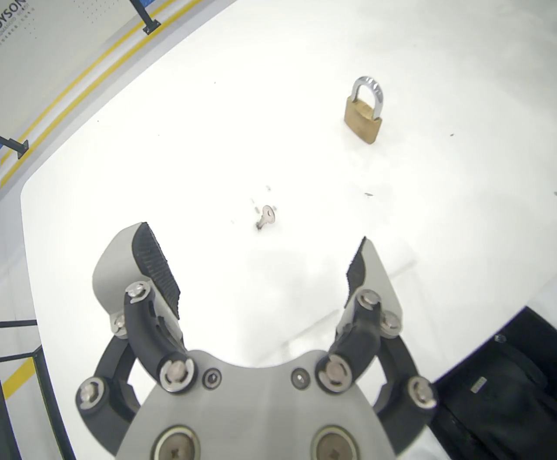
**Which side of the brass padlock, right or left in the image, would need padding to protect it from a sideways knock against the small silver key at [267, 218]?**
left

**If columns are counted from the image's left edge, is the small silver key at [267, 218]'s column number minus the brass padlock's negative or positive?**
negative

